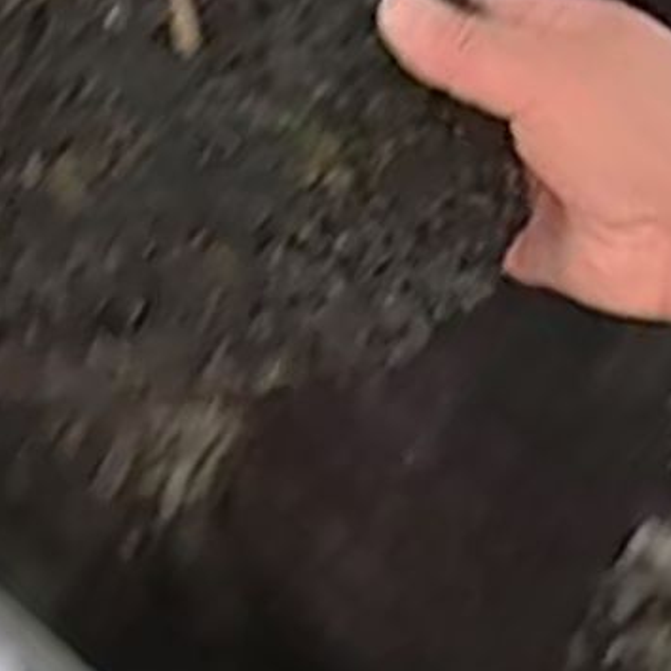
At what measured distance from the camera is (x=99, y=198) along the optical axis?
0.41 metres

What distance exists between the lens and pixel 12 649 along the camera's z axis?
611mm

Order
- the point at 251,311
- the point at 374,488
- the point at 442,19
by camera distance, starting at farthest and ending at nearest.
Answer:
the point at 374,488, the point at 442,19, the point at 251,311

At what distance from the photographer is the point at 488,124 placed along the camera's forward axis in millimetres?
449

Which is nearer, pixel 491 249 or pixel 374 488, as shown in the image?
pixel 491 249

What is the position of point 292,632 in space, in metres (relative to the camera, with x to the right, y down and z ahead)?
(-0.023, 0.161, 0.804)

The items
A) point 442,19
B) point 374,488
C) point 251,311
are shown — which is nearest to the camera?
point 251,311

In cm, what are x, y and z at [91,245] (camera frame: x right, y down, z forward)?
(-6.6, -2.4, 40.5)

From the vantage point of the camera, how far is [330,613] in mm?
802

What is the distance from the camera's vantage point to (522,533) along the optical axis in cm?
70.9

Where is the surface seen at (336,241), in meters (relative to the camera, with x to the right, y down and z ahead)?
(0.000, -0.026, 0.414)

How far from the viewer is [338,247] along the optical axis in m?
0.41

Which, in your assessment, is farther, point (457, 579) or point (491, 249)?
point (457, 579)

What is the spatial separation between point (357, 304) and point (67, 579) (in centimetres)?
49.3

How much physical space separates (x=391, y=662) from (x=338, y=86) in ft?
1.42

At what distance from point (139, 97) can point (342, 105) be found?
0.06m

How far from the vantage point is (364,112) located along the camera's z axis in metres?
0.44

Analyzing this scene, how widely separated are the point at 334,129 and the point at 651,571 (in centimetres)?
52.0

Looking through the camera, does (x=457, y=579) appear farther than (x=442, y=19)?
Yes

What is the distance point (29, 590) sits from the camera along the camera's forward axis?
2.717 feet

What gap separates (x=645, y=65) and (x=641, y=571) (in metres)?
0.51

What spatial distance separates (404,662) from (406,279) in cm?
43.4

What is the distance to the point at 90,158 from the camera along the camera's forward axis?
1.387ft
